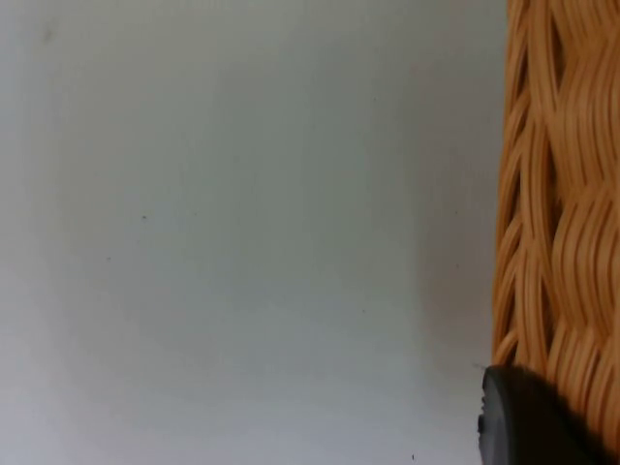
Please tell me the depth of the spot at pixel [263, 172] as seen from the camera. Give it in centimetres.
about 23.9cm
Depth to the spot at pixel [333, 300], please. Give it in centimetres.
about 25.2cm
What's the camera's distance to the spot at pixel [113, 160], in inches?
about 8.6in
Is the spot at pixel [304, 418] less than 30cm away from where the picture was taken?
yes
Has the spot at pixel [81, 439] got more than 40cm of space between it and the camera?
no
